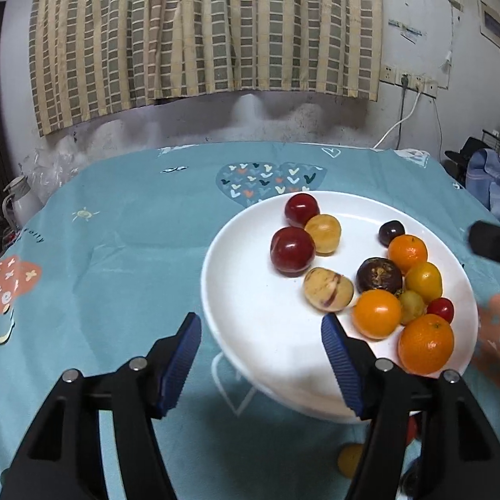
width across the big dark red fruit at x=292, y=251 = 4 cm
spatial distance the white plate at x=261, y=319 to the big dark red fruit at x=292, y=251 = 6 cm
